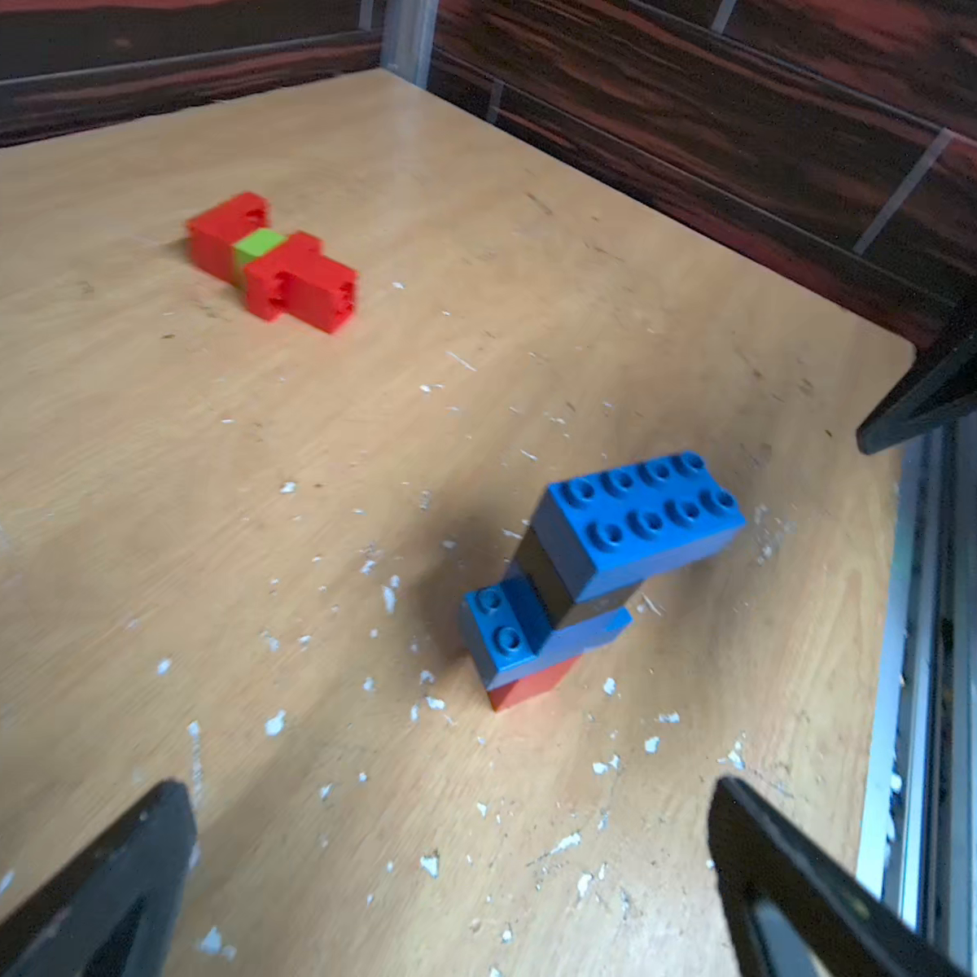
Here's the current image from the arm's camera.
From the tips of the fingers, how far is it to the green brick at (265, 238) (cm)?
36.2

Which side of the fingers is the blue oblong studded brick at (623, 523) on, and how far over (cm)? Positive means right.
5.9

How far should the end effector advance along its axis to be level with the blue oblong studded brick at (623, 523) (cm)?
9.0

